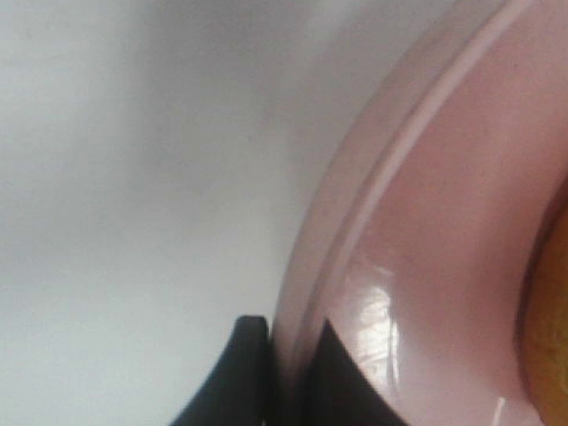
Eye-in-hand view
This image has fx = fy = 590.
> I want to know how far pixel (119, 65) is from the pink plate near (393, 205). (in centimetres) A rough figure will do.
8 centimetres
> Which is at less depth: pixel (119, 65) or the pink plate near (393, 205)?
the pink plate near (393, 205)
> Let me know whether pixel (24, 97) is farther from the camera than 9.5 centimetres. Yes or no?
yes
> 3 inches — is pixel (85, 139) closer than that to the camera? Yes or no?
no
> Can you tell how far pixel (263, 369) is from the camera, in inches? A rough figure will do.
4 inches
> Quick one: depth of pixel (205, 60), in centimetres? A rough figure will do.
16 centimetres
